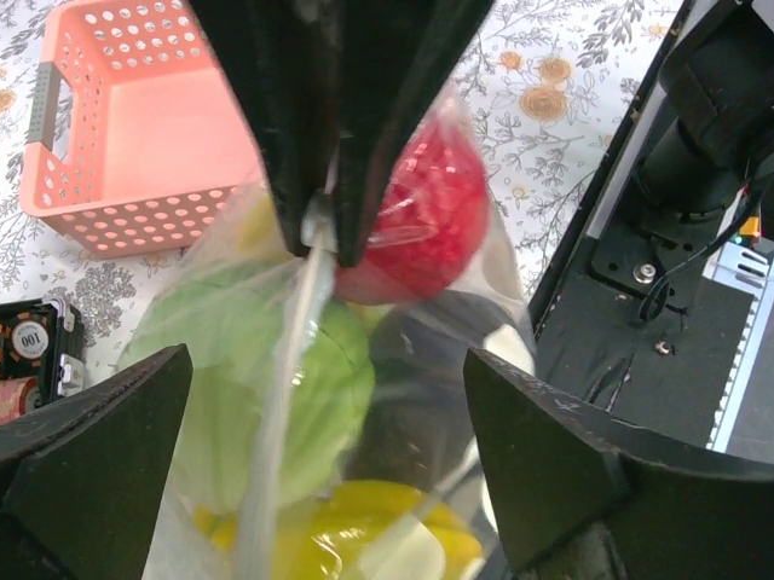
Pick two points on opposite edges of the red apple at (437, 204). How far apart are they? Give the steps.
Real span ≈ 6.1 cm
Edge pixels: (384, 304), (471, 142)
Span in pixels = √((471 - 384)² + (304 - 142)²) = 184 px
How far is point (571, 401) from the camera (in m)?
0.104
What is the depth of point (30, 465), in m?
0.072
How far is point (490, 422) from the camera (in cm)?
12.6
